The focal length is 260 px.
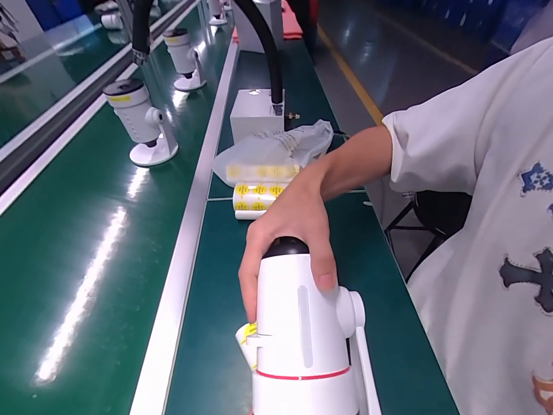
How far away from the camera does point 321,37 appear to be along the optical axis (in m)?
1.722

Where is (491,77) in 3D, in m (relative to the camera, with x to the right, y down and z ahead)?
(0.202, -0.122, 0.245)

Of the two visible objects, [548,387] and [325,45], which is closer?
[548,387]

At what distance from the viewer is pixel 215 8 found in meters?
1.355

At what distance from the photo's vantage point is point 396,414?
311 mm

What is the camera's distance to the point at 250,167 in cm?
55.6

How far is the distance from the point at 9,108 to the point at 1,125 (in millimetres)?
415

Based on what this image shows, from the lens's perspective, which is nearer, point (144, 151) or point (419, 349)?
point (419, 349)

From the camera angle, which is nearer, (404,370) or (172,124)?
(404,370)

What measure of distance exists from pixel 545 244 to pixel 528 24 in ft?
6.310

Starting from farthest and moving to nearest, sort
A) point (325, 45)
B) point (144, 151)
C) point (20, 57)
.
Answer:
point (325, 45)
point (20, 57)
point (144, 151)

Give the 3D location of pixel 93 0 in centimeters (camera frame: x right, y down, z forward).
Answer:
(-125.0, -141.4, 178.6)

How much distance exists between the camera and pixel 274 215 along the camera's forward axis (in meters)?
0.248

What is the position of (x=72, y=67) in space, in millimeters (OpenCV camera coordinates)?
(-916, -628, 1175)

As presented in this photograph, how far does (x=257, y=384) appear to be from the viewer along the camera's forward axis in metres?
0.211

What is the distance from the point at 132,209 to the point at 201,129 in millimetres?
684

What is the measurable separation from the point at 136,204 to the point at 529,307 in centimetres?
61.8

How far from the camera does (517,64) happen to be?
0.705 feet

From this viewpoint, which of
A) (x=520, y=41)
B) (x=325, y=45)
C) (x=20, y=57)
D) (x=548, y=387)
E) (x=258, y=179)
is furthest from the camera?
(x=325, y=45)

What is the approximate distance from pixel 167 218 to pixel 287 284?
15.35 inches

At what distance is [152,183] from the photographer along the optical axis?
0.616 m

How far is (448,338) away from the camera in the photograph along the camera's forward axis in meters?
0.316

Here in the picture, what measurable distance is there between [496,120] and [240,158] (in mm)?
454
